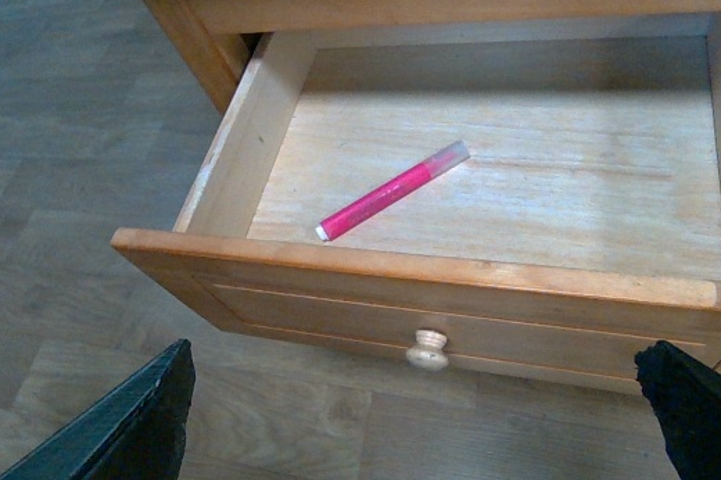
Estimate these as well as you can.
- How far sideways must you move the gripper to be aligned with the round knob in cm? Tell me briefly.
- Should be 2.8 cm right.
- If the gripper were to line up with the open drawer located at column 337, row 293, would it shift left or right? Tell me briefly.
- Hmm, left.
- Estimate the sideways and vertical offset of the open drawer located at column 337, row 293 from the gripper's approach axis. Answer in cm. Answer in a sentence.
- Shift 2.3 cm left and 11.1 cm down.
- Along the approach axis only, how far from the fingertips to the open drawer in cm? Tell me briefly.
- 16.8 cm from the fingertips.
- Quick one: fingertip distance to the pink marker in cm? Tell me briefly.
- Looks like 31.1 cm.
